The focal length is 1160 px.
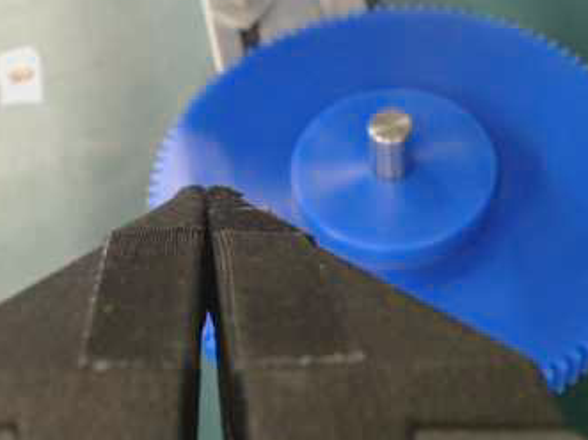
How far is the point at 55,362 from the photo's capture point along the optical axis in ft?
0.311

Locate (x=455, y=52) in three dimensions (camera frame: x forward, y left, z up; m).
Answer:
(0.376, -0.052, 0.054)

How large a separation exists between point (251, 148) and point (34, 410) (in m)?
0.283

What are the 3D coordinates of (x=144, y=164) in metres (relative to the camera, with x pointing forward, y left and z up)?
(0.423, 0.055, 0.021)

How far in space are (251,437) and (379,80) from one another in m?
0.294

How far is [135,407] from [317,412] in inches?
0.56

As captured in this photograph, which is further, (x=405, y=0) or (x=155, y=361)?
(x=405, y=0)

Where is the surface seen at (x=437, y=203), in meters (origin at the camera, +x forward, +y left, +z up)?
(0.333, -0.041, 0.005)

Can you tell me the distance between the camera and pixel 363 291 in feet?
0.374

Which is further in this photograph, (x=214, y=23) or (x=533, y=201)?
(x=214, y=23)

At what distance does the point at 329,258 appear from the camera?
0.413ft

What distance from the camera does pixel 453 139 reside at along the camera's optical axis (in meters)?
0.346

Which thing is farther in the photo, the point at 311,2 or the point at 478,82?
the point at 311,2

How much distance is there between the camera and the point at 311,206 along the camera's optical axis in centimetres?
34.2

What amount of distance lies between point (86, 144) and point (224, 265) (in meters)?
0.314

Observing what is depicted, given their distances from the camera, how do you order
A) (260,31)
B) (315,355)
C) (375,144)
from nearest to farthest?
(315,355)
(375,144)
(260,31)

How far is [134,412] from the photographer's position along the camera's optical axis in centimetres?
8.9

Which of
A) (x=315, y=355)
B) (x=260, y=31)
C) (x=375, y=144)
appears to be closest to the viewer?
(x=315, y=355)

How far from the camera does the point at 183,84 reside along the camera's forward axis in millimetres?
442

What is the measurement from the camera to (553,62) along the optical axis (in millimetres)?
367

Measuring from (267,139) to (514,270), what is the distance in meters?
0.089

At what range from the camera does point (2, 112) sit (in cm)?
44.5
